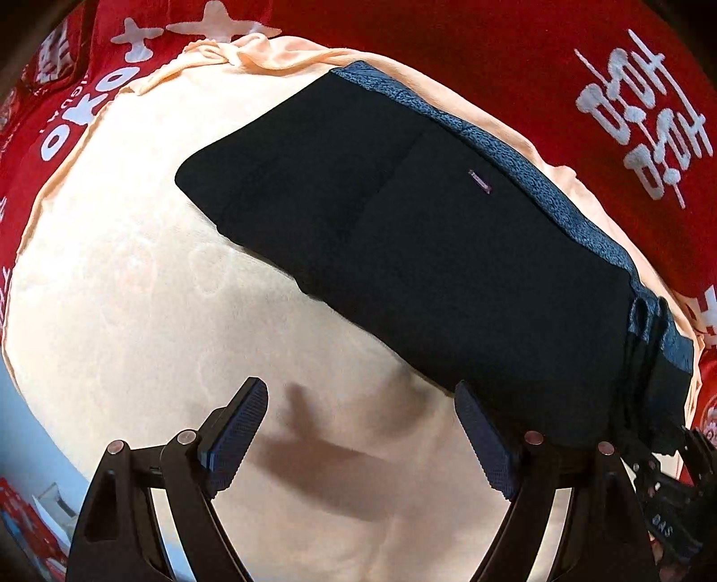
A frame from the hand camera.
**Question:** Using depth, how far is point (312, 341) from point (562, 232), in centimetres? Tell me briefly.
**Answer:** ~21.9 cm

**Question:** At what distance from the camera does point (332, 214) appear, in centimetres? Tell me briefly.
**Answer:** Point (332, 214) sits about 15.2 cm away.

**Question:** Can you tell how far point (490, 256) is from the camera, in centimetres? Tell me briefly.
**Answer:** Depth: 17.1 cm.

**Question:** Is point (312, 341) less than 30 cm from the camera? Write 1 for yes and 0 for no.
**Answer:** 1

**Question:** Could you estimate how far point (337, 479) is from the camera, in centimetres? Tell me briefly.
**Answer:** I'd say 14.7 cm.

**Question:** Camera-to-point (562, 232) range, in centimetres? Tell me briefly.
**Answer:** The depth is 18.6 cm.

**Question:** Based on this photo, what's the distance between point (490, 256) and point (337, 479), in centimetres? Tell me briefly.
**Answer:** That's roughly 17.6 cm.

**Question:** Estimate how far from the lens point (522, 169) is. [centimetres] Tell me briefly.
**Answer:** I'd say 17.2 cm.

